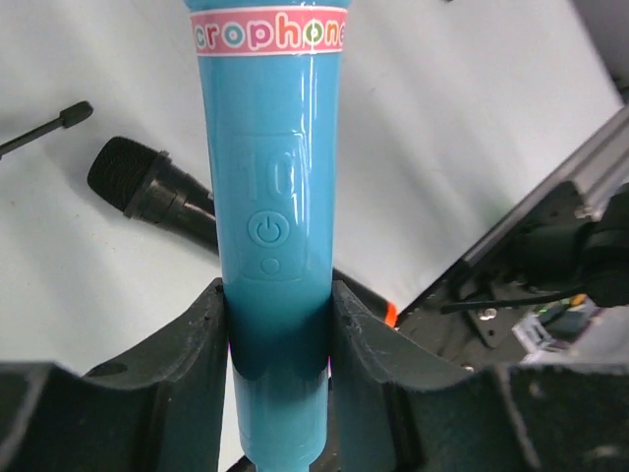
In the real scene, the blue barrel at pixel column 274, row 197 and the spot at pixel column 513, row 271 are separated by 37 centimeters, point to point.
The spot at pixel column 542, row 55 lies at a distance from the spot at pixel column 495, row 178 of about 16 centimeters.
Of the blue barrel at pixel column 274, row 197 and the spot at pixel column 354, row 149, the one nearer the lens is the blue barrel at pixel column 274, row 197.
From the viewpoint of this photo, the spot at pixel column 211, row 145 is 10 centimeters away.
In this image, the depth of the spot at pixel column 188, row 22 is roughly 31 centimeters.
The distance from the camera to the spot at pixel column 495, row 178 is 43 centimeters.
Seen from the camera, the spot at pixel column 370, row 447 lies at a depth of 8 centimeters.
